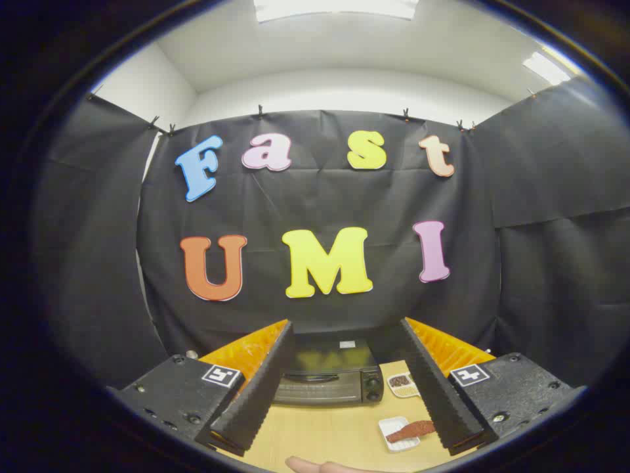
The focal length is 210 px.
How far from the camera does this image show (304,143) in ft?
3.049

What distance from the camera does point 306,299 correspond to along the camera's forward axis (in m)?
0.804

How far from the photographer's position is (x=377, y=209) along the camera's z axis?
0.885 m

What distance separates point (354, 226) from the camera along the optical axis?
871 mm

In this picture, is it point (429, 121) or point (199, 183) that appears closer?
point (199, 183)

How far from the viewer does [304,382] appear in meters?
0.403

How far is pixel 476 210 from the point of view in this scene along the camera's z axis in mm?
840

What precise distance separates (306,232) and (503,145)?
46.50 inches

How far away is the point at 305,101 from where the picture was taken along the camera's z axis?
98.2 centimetres

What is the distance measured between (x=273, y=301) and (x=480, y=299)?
98.1cm

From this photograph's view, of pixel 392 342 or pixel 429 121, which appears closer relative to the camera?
pixel 392 342

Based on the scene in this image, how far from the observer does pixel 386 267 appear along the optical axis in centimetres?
82.5

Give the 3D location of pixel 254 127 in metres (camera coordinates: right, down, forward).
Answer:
(-0.342, -0.652, 0.939)

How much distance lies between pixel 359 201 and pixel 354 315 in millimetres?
548

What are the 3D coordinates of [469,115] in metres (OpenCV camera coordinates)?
(1.041, -1.022, 0.941)

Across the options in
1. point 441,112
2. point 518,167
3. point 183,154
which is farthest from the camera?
point 441,112

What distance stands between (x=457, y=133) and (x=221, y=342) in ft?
5.962
